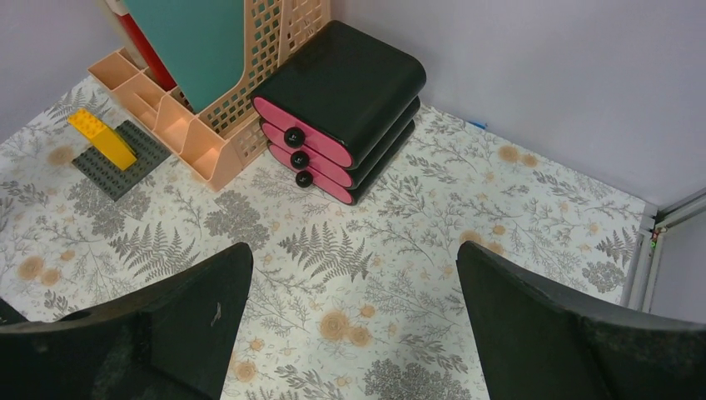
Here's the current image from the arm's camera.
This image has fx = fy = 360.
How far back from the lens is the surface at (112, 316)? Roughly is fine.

Approximately 3 inches

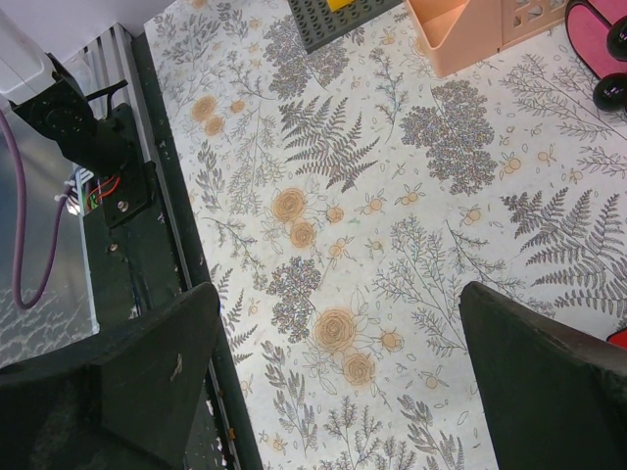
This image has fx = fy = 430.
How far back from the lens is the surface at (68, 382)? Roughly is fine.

Approximately 3 inches

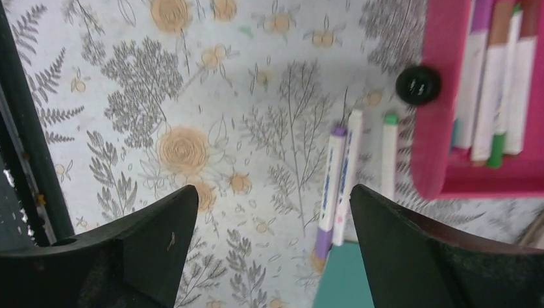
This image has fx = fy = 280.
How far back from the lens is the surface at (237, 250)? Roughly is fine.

Approximately 10 inches

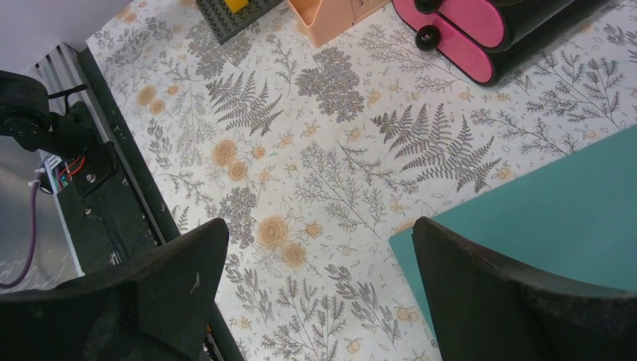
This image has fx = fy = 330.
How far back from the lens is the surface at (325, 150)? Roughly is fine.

Approximately 17 inches

